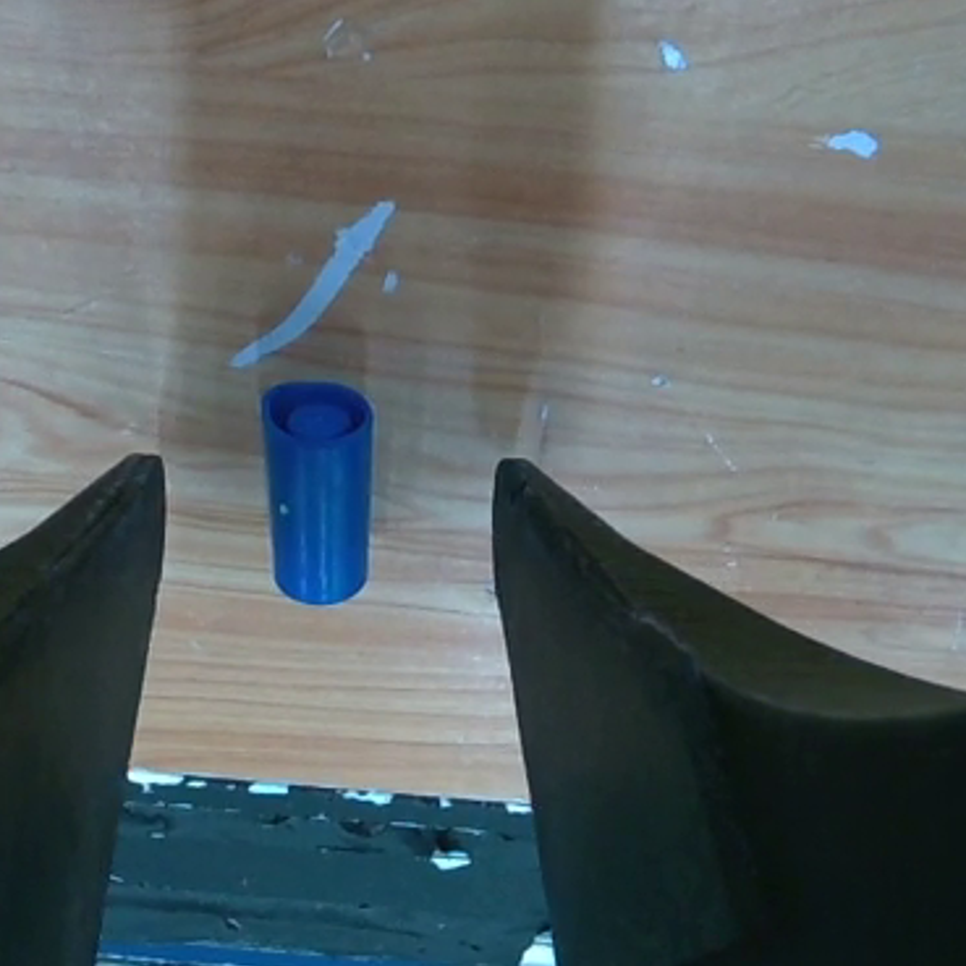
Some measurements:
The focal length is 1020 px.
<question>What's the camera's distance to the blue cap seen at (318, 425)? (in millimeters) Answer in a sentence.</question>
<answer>The estimated depth of the blue cap seen at (318, 425) from the camera is 141 mm.</answer>
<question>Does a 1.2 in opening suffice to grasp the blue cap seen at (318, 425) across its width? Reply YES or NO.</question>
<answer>YES</answer>
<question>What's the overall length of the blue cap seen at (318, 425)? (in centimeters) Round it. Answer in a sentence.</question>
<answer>The longest measurement of the blue cap seen at (318, 425) is around 3 cm.</answer>
